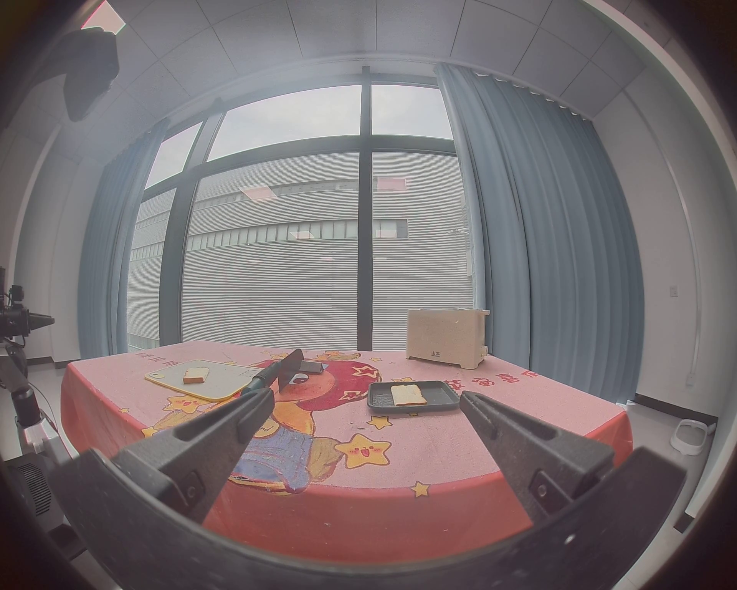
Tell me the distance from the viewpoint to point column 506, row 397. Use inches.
11.8 inches
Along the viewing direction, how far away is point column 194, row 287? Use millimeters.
1207 millimeters
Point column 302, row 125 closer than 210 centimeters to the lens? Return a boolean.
true
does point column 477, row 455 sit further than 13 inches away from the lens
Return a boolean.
false
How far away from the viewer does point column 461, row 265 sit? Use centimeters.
103.0 centimeters
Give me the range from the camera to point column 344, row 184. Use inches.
43.7 inches
